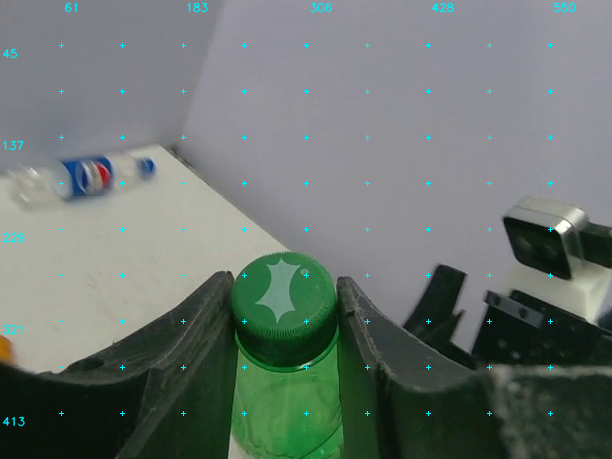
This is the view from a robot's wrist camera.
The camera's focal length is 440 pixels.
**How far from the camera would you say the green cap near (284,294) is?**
11.9 cm

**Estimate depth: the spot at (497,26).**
61.4 cm

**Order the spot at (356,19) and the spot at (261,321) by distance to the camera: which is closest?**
The spot at (261,321)

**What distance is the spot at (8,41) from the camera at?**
54.1 cm

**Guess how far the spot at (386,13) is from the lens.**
67.7 cm

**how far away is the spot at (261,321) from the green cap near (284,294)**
1.0 cm

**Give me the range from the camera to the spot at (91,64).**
65.8 cm

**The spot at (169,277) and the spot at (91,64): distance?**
34.4 cm

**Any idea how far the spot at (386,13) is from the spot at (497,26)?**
16.4 cm

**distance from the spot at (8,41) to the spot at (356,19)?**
49.0 cm

